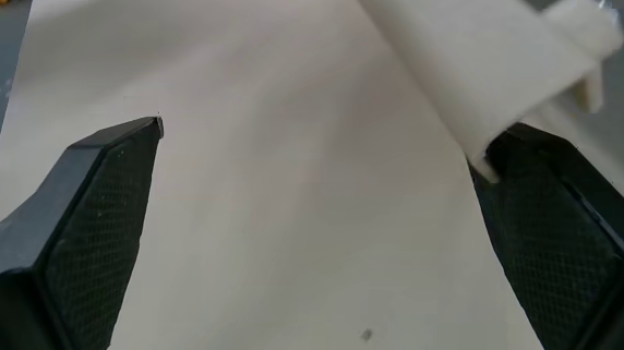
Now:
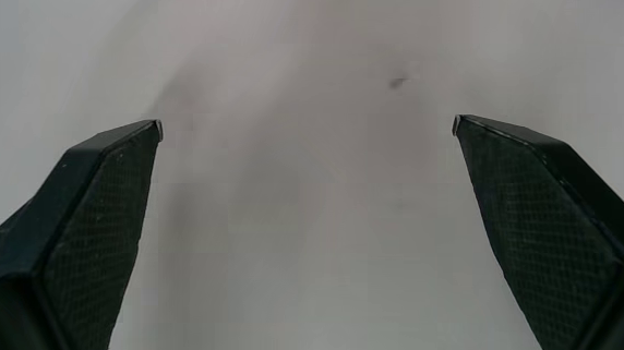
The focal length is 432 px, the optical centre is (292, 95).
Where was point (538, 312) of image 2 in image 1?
on the gripper
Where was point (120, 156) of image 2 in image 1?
on the gripper
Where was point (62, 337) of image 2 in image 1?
on the gripper
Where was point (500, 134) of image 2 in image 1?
on the gripper
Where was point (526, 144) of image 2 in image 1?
on the gripper
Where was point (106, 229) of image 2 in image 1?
on the gripper
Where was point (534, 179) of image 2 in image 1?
on the gripper
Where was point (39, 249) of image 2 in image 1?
on the gripper
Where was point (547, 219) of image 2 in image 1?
on the gripper
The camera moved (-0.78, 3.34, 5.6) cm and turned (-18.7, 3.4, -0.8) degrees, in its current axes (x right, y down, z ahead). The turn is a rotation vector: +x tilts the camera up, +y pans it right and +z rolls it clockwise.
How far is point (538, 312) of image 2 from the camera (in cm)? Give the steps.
In image 1: it moves with the camera, so can't triangulate
Depth ≈ 7.0 cm
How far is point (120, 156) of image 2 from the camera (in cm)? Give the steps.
In image 1: it moves with the camera, so can't triangulate
Depth ≈ 7.7 cm
